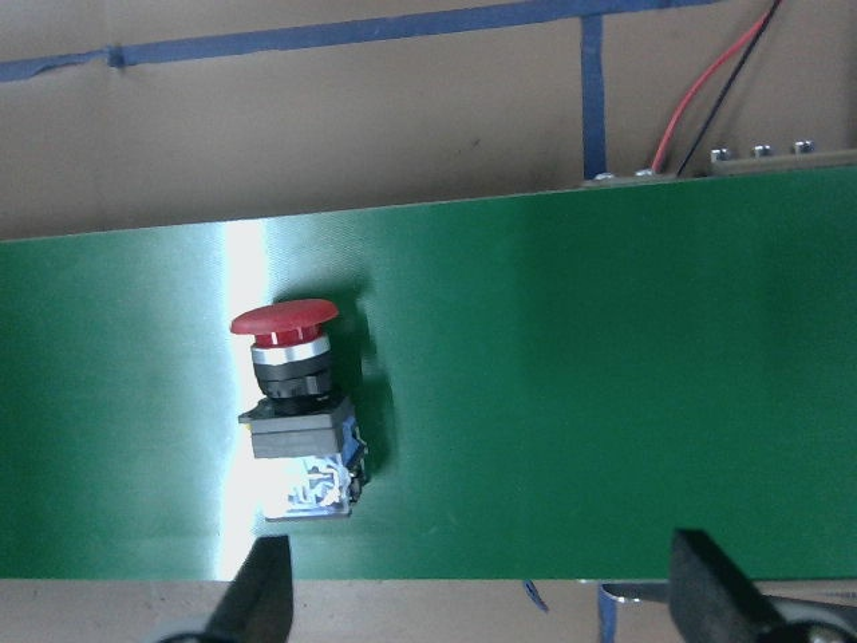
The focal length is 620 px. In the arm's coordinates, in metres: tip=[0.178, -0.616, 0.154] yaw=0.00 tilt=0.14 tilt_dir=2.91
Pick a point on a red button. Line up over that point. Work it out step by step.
Red button: pixel (287, 322)
Going straight down, the gripper lands at: (492, 456)
Gap right in the picture ~ -0.072 m
Gap up in the picture ~ 0.056 m
Picture right, in the arm's axes = (cos(yaw), sin(yaw)) = (cos(0.00), sin(0.00)) = (1.000, 0.000)
Picture up, in the arm's axes = (-sin(yaw), cos(yaw)) = (0.000, 1.000)
Move = gap right * picture right + gap up * picture up = -0.072 * (1.000, 0.000) + 0.056 * (0.000, 1.000) = (-0.072, 0.056) m
Goal = tip + move = (0.178, -0.616) + (-0.072, 0.056) = (0.106, -0.560) m
Distance to move = sqrt((-0.072)**2 + 0.056**2) = 0.091 m
Lined up before the move (within 0.02 m)? 0.091 >= 0.02, so no
